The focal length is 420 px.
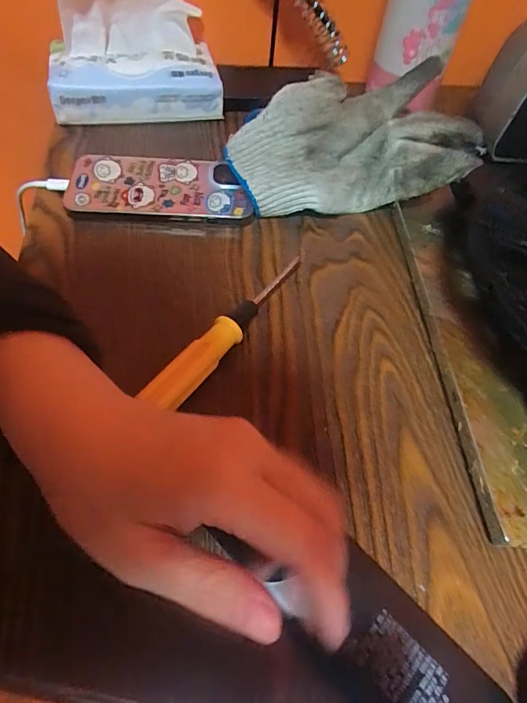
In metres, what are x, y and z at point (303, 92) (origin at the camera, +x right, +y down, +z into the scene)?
(0.028, -0.180, 0.295)

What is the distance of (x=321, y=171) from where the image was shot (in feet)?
1.032

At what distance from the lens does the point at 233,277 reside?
1.007 ft

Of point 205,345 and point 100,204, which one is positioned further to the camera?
point 100,204

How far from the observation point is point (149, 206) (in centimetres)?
31.9

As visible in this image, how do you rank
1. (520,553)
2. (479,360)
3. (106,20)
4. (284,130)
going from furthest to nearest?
1. (106,20)
2. (284,130)
3. (479,360)
4. (520,553)

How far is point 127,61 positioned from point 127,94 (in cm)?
3.3

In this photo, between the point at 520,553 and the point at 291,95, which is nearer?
the point at 520,553

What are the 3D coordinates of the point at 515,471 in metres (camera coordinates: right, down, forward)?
(0.139, 0.066, 0.234)

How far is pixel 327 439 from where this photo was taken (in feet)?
0.791

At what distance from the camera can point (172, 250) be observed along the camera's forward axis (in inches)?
12.51

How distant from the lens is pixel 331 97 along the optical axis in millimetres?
305

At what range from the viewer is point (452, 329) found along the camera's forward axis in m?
0.282

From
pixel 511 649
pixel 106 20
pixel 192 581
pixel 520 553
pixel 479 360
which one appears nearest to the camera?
pixel 192 581

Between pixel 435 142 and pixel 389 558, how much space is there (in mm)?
293

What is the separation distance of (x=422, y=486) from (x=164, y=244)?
240 millimetres

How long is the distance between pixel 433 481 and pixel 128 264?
0.814 feet

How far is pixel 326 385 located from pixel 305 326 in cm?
4.5

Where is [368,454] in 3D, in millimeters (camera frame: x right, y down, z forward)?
(59, 58, 239)

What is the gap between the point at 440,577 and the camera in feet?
0.682

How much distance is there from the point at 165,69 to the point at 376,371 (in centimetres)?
30.5

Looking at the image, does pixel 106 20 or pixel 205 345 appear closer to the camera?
pixel 205 345

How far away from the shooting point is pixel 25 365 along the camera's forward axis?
179 millimetres
